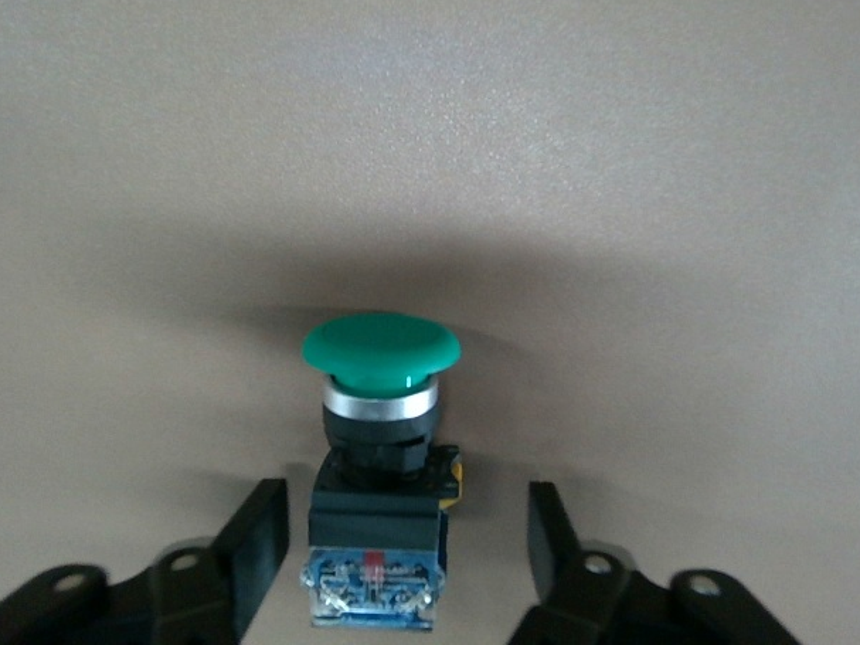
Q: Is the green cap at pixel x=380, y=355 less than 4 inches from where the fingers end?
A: Yes.
